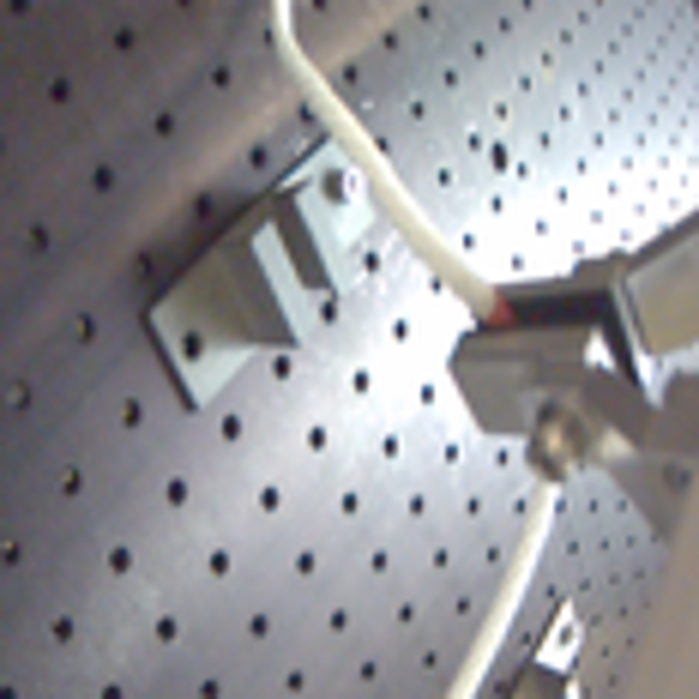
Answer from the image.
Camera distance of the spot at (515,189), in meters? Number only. 0.297
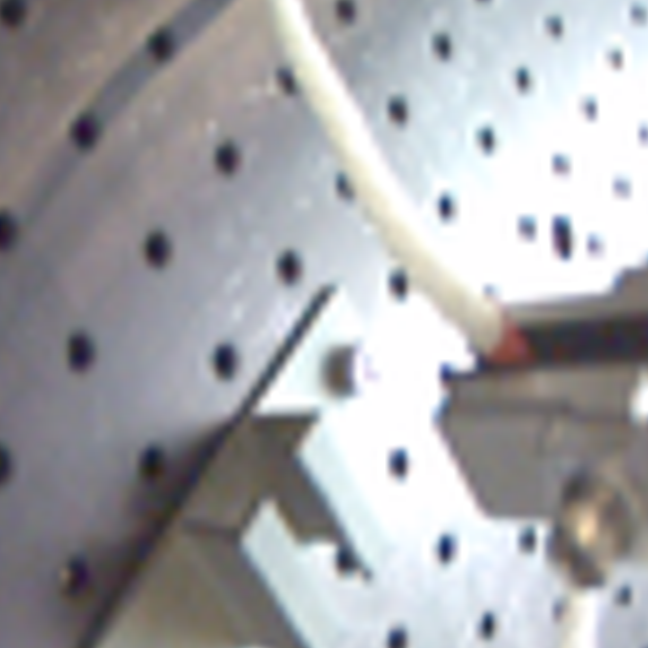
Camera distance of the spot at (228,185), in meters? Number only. 0.206
